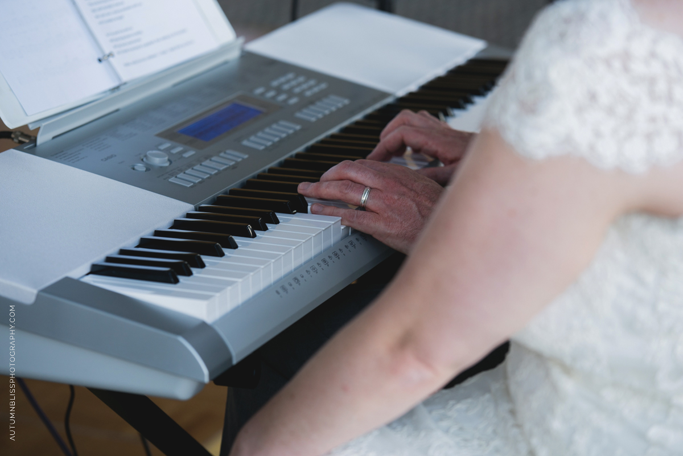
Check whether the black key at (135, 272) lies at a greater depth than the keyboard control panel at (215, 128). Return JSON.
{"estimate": false}
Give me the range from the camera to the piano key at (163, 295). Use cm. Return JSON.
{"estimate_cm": 83.1}
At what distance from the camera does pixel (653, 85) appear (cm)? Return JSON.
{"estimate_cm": 67.6}
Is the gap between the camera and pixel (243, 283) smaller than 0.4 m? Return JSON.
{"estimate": false}
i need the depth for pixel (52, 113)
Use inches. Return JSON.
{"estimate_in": 41.4}
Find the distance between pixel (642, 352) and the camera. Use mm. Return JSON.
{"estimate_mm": 748}
